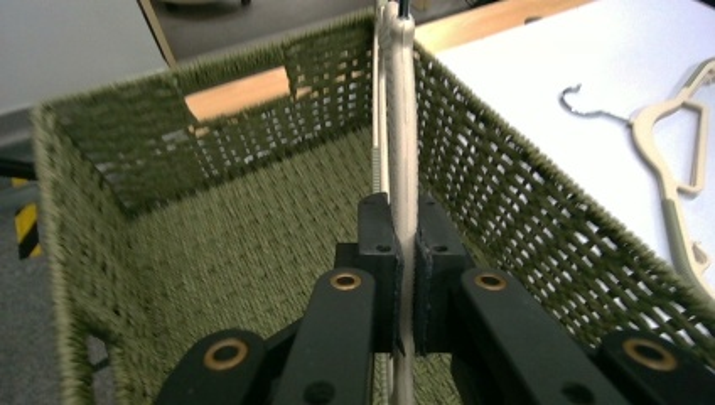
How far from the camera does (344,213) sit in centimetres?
32.7

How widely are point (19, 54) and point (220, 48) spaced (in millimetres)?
648

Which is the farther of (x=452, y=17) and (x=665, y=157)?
(x=452, y=17)

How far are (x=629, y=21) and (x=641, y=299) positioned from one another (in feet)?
1.791

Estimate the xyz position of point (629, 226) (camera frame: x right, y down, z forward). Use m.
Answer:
(0.249, 0.022, 0.332)

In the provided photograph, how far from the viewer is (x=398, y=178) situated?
88 mm

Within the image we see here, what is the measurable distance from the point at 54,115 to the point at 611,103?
540 mm

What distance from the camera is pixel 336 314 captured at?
6.3cm

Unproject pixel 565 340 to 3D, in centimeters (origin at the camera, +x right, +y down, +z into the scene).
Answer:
(3.2, 2.1, 5.7)

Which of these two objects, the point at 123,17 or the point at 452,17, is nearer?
the point at 452,17

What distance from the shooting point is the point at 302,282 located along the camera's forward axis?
11.32 inches

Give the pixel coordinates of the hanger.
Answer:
(403, 127)

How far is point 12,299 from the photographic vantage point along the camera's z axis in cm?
89.9

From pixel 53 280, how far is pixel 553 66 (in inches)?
21.43

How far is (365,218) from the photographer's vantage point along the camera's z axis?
95 millimetres

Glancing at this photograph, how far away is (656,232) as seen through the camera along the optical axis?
1.081 ft

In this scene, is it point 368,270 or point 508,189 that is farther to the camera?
point 508,189

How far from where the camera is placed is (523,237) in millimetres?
256
